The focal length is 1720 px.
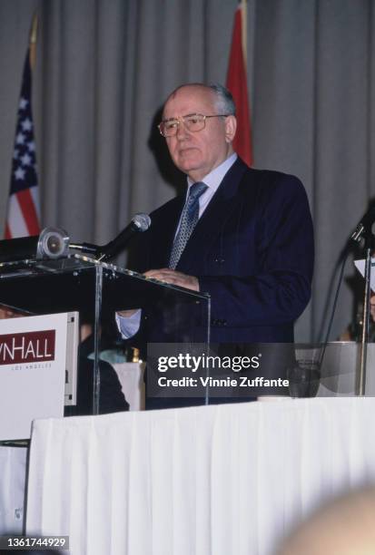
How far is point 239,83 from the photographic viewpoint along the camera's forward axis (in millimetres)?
10963

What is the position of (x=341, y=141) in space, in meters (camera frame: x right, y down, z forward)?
(0.97, -0.86, 10.76)

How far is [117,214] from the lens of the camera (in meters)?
11.4

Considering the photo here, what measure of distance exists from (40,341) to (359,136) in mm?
6452

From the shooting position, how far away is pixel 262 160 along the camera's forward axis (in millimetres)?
11044

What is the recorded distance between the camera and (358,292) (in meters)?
10.4

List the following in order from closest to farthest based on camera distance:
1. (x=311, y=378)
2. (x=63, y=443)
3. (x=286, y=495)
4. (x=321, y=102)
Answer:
(x=286, y=495) → (x=63, y=443) → (x=311, y=378) → (x=321, y=102)

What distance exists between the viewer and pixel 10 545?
12.7 feet

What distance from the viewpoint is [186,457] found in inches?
149

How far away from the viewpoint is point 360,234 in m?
5.29

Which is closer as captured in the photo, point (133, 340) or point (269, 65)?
point (133, 340)

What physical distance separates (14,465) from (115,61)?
700cm

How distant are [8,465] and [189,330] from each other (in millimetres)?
675

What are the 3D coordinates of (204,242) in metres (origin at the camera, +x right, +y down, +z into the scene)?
(0.06, -0.12, 5.64)

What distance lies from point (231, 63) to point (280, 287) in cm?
593

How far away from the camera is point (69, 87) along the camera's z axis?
455 inches

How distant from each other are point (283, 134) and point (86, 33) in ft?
5.53

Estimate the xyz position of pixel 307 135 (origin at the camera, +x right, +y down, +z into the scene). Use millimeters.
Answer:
(761, -903, 10896)

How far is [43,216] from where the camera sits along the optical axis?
11.6 m

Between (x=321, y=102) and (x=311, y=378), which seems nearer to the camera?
(x=311, y=378)

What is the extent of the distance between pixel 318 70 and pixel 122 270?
6712mm

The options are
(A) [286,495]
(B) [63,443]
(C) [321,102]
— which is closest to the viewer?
(A) [286,495]

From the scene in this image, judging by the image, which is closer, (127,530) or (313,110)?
(127,530)
